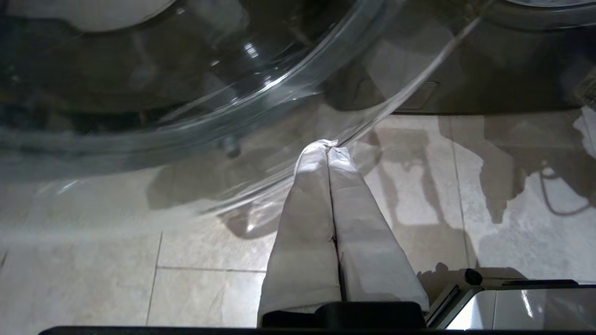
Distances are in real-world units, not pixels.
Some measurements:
### Compute the norm of the vector from the spot at [498, 201] to the spot at [484, 39].
38.7cm

### Tell me the distance from the viewpoint to the spot at [482, 32].
50.8cm

### Taking the spot at [484, 39] as the closer one, how much farther is the spot at [539, 219]?
17.5cm

### What's the extra depth of the spot at [591, 170] beyond the spot at [576, 72]?
11.4cm

### Guess how far the spot at [498, 201] is from the lens.
71.2cm

